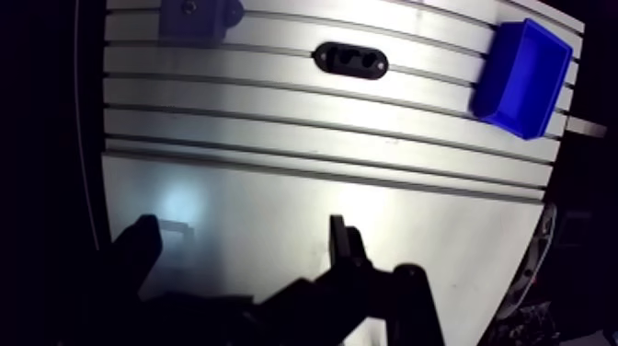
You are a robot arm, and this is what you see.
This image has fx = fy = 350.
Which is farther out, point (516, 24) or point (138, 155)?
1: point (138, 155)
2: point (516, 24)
1: point (138, 155)
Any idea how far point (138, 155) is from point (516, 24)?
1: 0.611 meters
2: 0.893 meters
1: 0.611 meters
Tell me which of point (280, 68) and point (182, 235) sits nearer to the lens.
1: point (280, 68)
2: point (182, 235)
1: point (280, 68)
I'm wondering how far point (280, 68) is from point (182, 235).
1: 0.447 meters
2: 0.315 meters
2: 0.315 meters
